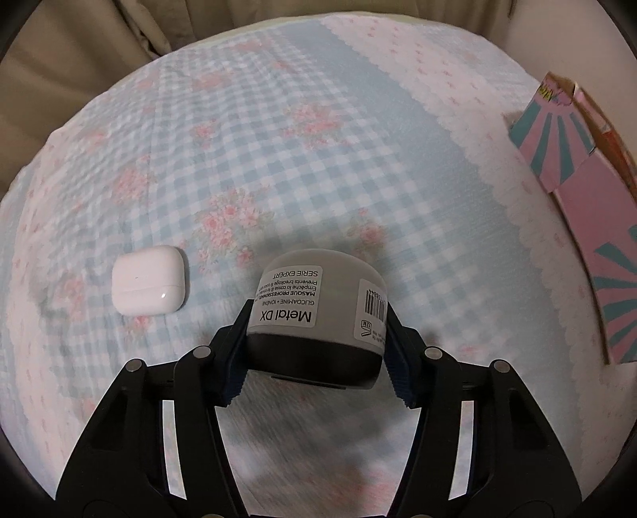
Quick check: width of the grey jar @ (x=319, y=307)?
About 2.0 in across.

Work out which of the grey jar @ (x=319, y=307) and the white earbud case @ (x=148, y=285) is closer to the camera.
The grey jar is the nearer one.

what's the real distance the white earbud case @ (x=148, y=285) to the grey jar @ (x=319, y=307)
4.7 in

